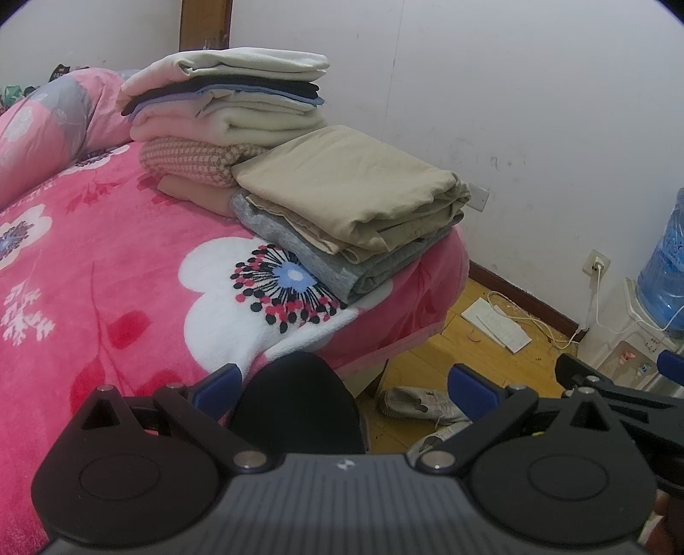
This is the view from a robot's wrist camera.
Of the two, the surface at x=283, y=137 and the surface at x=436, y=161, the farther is the surface at x=436, y=161.
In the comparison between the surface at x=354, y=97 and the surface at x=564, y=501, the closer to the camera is the surface at x=564, y=501.
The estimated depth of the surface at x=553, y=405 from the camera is 8.0cm.
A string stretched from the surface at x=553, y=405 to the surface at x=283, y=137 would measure 48.0cm.
